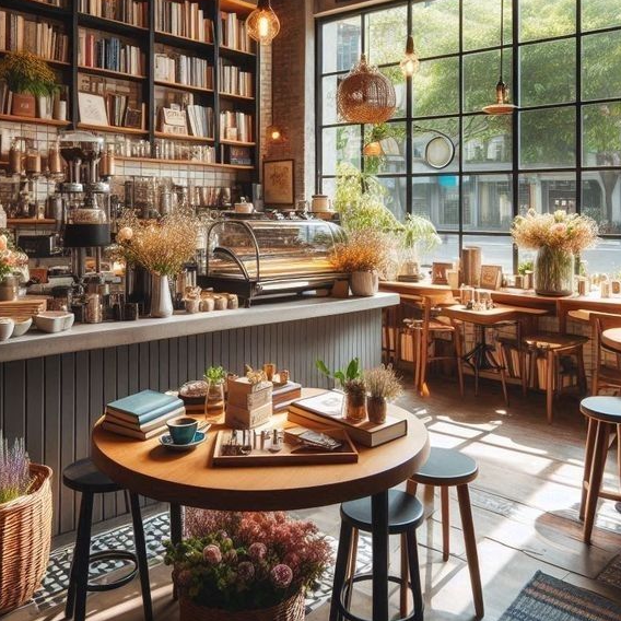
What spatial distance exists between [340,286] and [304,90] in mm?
3806

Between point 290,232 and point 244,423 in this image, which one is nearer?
point 244,423

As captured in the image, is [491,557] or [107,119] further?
[107,119]

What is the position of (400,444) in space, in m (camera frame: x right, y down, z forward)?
(0.29, 0.43, 2.19)

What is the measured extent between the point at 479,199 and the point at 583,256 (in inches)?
44.9

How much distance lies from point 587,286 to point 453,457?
3.78m

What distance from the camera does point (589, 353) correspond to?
6.13 m

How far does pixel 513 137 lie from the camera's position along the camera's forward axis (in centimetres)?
647

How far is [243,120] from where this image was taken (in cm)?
716

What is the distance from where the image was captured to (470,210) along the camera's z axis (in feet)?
22.4

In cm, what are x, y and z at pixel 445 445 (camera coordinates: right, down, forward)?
(93, 93, 473)

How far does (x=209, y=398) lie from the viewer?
2.49 metres

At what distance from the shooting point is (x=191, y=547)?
2.30 metres

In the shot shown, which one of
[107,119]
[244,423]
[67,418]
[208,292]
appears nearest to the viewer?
[244,423]

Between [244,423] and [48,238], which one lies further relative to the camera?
[48,238]

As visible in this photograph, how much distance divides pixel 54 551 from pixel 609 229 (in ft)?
17.0

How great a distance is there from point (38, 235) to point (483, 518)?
154 inches

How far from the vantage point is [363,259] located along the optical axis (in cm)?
445

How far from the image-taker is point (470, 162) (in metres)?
6.79

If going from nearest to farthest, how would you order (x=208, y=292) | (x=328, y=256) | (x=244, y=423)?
1. (x=244, y=423)
2. (x=208, y=292)
3. (x=328, y=256)

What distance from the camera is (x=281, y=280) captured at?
407 cm

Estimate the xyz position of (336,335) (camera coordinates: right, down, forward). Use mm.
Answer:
(172, 163, 4543)

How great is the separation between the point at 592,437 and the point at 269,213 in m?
2.27
